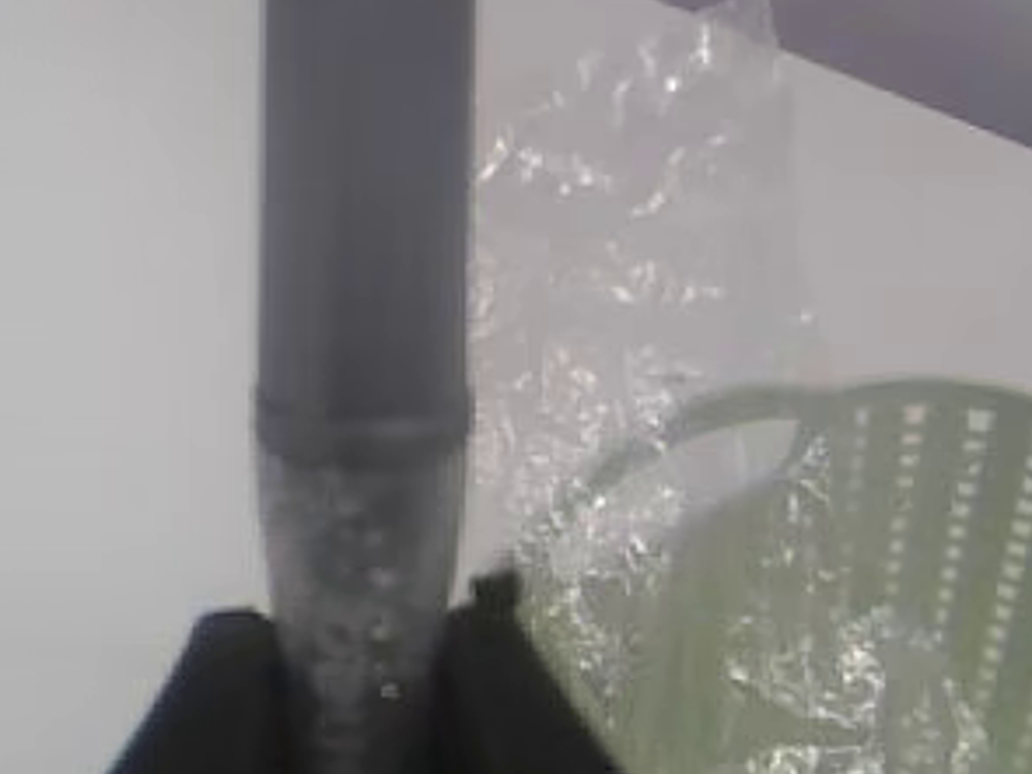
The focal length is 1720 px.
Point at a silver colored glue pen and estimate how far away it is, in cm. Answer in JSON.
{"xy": [362, 383], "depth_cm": 10.0}
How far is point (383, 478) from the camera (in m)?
0.101
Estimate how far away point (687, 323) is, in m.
0.304
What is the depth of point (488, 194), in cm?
29.5
